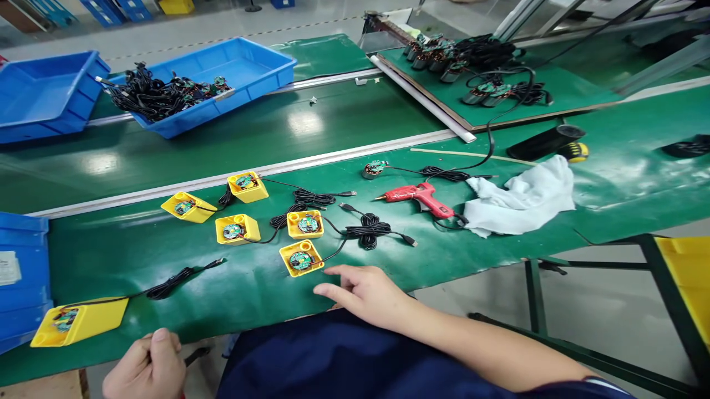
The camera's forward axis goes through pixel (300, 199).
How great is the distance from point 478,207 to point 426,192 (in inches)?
3.93

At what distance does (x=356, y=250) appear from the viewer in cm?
35.8

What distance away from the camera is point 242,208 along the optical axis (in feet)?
1.395

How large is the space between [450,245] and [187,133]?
818mm

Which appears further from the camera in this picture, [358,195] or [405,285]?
[358,195]

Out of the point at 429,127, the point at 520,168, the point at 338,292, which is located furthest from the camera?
the point at 429,127

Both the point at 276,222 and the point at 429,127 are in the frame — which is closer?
the point at 276,222

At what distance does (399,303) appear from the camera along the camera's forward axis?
0.224m

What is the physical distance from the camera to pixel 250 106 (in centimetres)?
60.8

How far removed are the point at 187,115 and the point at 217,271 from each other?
0.570 m

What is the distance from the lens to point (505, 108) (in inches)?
17.61

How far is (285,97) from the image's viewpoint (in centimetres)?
61.7

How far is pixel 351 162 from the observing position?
1.490 ft

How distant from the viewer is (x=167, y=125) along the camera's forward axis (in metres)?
0.510

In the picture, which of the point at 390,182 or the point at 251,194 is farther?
the point at 390,182

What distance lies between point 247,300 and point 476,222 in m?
0.478

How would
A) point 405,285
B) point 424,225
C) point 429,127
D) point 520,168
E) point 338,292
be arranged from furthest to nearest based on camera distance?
point 429,127
point 520,168
point 424,225
point 405,285
point 338,292

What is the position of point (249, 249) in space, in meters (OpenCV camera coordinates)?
(-0.108, 0.140, 0.373)

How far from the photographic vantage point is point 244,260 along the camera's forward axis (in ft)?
1.183

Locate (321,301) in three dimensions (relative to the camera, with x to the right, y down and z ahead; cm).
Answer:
(3.9, 24.2, 31.5)

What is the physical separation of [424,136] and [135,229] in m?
0.807

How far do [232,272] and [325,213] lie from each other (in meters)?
0.249

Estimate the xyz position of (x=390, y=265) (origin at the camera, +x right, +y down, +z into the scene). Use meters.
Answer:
(0.174, 0.167, 0.337)
